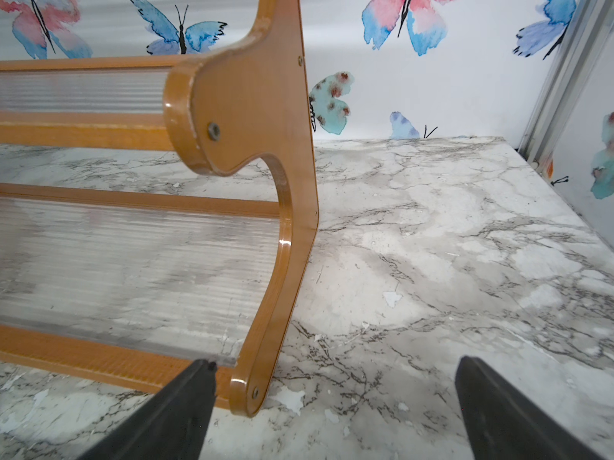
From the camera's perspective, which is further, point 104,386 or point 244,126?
point 104,386

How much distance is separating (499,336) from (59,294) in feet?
1.265

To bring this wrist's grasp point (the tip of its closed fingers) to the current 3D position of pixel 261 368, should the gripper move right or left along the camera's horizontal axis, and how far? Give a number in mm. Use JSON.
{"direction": "left", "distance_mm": 41}

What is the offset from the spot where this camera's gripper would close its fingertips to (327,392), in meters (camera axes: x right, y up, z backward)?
(0.001, -0.052, -0.080)

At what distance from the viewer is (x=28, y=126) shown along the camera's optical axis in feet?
0.370

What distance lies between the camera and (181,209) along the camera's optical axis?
1.114 feet

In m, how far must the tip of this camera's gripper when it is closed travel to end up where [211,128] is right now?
0.099

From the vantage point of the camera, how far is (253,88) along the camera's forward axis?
125 mm

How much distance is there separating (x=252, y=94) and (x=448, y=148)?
0.377m

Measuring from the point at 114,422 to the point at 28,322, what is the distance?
0.136 meters

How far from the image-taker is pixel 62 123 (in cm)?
10.9

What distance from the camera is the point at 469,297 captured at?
0.209m

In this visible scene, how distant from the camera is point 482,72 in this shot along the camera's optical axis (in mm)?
357

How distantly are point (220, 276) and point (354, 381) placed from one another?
153 millimetres

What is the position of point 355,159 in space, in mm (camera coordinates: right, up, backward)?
(79, 104, -402)

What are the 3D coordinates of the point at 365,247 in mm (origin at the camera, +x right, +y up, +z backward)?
(62, -17, -264)

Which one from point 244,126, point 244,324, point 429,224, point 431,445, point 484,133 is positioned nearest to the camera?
point 244,126

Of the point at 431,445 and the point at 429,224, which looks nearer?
the point at 431,445

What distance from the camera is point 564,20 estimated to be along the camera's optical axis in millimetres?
308

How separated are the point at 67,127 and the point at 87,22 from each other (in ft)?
1.497

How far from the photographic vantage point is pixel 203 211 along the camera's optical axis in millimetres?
334

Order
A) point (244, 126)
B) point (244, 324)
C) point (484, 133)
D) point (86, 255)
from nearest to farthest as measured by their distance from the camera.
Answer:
point (244, 126)
point (244, 324)
point (86, 255)
point (484, 133)

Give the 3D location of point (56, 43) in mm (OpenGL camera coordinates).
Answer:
(-390, 273, -439)

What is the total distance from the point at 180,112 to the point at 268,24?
81 mm

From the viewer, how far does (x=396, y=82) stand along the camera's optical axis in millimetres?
388

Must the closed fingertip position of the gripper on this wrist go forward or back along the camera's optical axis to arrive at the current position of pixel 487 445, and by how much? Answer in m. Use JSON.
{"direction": "back", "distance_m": 0.017}

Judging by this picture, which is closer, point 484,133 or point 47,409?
point 47,409
